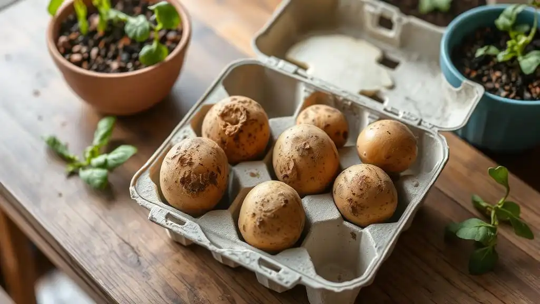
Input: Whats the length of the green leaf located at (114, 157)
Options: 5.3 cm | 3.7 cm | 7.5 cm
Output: 3.7 cm
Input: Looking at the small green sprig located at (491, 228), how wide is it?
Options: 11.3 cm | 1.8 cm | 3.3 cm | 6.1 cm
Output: 6.1 cm
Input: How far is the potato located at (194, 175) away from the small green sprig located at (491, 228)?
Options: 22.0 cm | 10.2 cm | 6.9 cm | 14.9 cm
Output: 22.0 cm
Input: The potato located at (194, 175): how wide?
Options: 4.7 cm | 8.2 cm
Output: 4.7 cm
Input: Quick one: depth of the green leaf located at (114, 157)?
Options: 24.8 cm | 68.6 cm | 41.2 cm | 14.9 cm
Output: 68.6 cm
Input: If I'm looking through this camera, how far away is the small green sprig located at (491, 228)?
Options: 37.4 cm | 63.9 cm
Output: 63.9 cm
